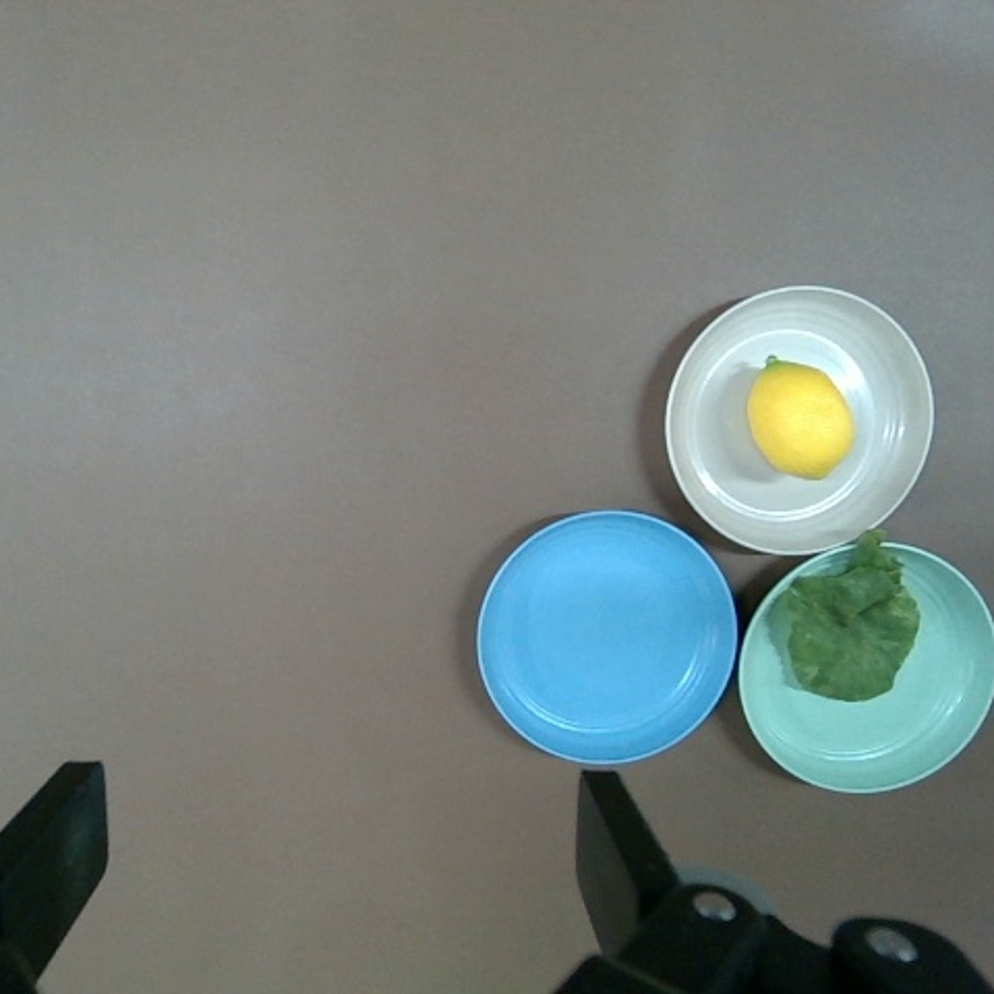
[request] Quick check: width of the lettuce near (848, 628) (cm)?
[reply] About 10.2 centimetres, judging by the image.
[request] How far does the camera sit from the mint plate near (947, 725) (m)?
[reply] I'd estimate 0.626 metres.
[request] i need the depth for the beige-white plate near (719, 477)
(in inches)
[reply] 24.0 inches.
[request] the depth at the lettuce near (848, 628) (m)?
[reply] Roughly 0.612 metres.
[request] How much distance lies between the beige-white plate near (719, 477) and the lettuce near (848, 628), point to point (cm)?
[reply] The distance is about 15.3 centimetres.
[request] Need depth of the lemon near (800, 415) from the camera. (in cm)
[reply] The camera is 54.7 centimetres from the lemon near (800, 415).
